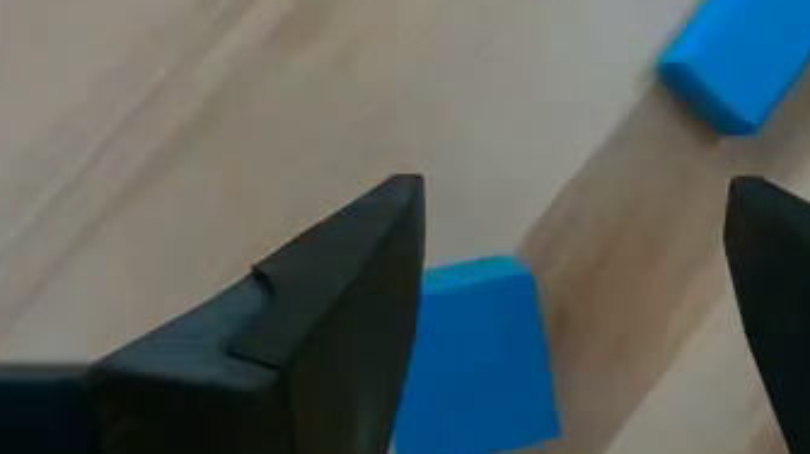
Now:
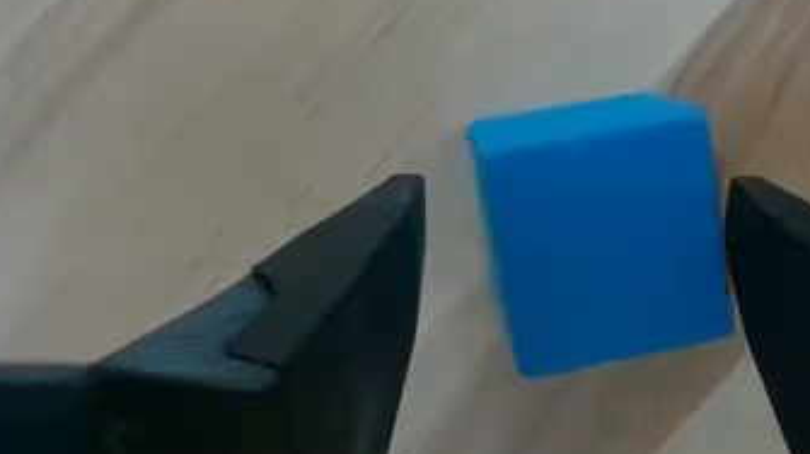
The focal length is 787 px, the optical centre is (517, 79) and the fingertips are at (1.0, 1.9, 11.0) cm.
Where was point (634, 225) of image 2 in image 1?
[484, 356]
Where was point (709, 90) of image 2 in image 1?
[552, 254]
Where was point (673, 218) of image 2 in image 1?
[520, 349]
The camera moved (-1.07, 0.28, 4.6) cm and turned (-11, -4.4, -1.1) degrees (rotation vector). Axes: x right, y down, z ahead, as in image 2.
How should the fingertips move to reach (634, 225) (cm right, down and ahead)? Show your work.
Match in image 1: (484, 356)
Lens distortion: small
Without the rotation = (484, 356) rotated by (11, 4.4, 1.1) degrees = (541, 195)
Disparity in x = 541 − 634 = -93 px
Pixels from centre = 541 − 517 = 24 px
Depth = (focal length × move right − pixels from centre × move ahead) / disparity = (787 × (-1.07) − 24 × 4.6) / (-93) = (-842.09 − 110.4) / (-93) = -952.49 / (-93) = 10.2 cm
Right of the camera = (x − centre x) × depth / focal length = (634 − 517) × 10.2 / 787 = 1.5 cm
Down from the camera = (y − centre y) × depth / focal length = (225 − 79) × 10.2 / 787 = 1.9 cm
From the fingertips = (right, down, depth) − fingertips = (1.5, 1.9, 10.2) − (1.0, 1.9, 11.0) = (0.5, 0.0, -0.8) cm
Between the fingers? yes
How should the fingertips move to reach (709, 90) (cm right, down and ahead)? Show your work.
Match in image 1: (552, 254)
Lens distortion: small
Without the rotation = (552, 254) rotated by (11, 4.4, 1.1) degrees = (610, 102)
Disparity in x = 610 − 709 = -99 px
Pixels from centre = 610 − 517 = 93 px
Depth = (focal length × move right − pixels from centre × move ahead) / disparity = (787 × (-1.07) − 93 × 4.6) / (-99) = (-842.09 − 427.8) / (-99) = -1269.89 / (-99) = 12.8 cm
Right of the camera = (x − centre x) × depth / focal length = (709 − 517) × 12.8 / 787 = 3.1 cm
Down from the camera = (y − centre y) × depth / focal length = (90 − 79) × 12.8 / 787 = 0.2 cm
From the fingertips = (right, down, depth) − fingertips = (3.1, 0.2, 12.8) − (1.0, 1.9, 11.0) = (2.1, -1.7, 1.8) cm
Between the fingers? no
